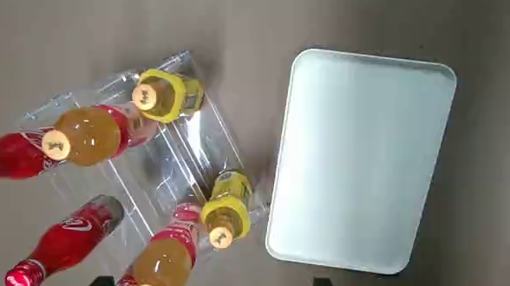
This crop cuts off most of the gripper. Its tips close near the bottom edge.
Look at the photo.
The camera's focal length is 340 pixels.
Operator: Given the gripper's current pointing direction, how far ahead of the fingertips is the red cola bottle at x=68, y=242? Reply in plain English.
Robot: I'd say 20.0cm.
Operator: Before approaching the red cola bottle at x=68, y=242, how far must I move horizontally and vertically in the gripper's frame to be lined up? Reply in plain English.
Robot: Move the gripper 17.6cm left and 5.1cm down.
